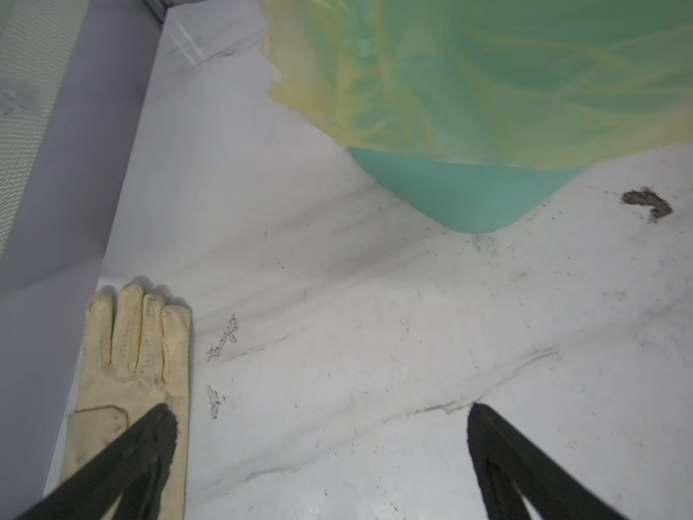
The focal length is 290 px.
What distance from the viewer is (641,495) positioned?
21.0 cm

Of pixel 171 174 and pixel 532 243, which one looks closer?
pixel 532 243

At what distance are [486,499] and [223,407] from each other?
0.241m

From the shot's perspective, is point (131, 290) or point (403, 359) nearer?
point (403, 359)

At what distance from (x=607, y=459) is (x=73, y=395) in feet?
1.566

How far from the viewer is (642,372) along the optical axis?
22.4 cm

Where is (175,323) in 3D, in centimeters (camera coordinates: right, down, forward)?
(-16.9, 5.8, 27.6)

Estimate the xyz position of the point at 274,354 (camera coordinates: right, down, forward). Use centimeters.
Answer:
(-6.7, 8.1, 26.7)

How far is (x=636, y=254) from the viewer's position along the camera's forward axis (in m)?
0.241

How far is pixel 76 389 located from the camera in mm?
296

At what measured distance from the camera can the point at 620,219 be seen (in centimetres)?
24.8

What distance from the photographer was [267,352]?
0.879 feet

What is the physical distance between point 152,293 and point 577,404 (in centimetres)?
38.8

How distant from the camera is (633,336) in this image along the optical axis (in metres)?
0.230

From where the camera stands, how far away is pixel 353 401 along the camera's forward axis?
0.813 feet

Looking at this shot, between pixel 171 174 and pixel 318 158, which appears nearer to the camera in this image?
pixel 318 158

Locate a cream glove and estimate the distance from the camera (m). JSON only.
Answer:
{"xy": [135, 351], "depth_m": 0.278}

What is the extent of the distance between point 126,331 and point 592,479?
1.321 ft
